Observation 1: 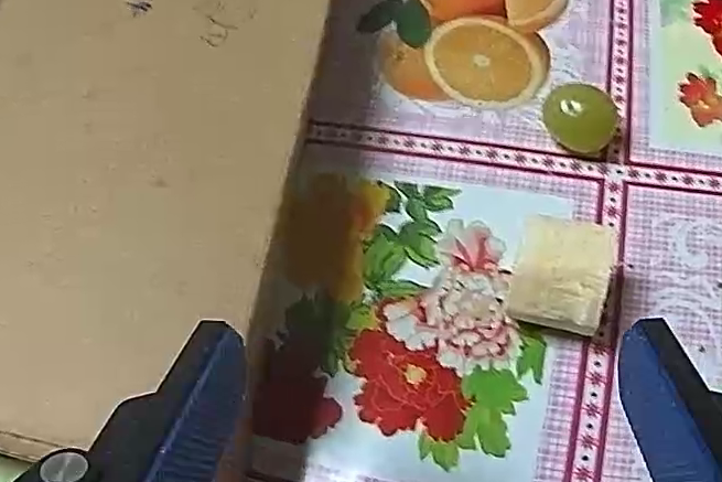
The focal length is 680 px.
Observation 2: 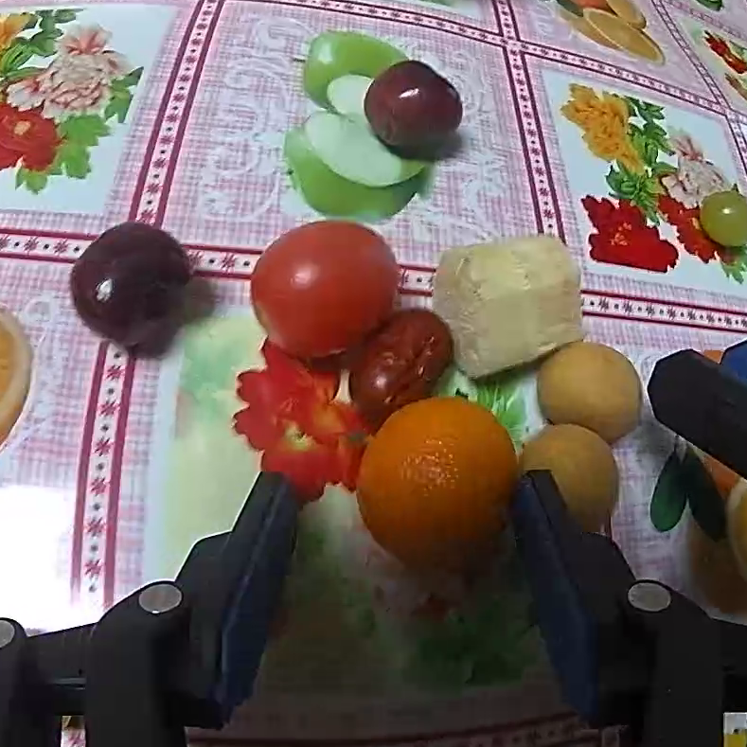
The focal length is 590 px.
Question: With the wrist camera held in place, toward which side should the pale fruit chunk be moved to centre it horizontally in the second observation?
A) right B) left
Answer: B)

